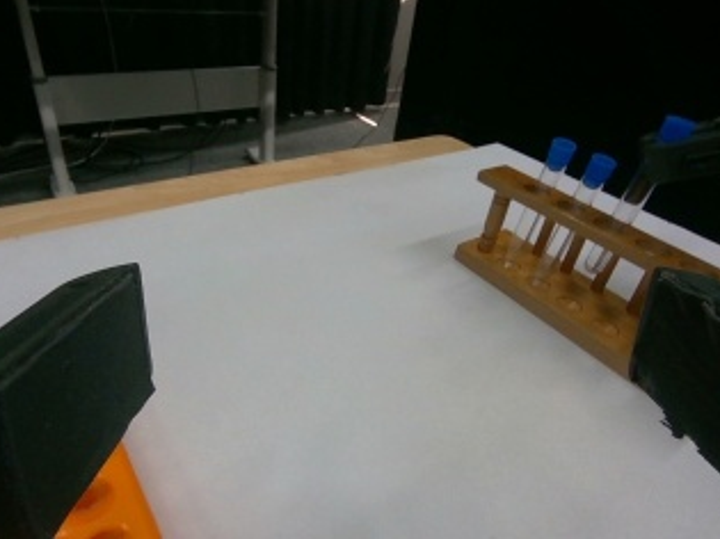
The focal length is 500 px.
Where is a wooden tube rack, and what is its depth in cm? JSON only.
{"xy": [590, 314], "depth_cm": 37.4}
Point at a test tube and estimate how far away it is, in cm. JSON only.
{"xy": [563, 147], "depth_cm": 34.9}
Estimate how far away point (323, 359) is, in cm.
32.5
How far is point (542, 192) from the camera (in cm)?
37.3
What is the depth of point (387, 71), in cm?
271.7
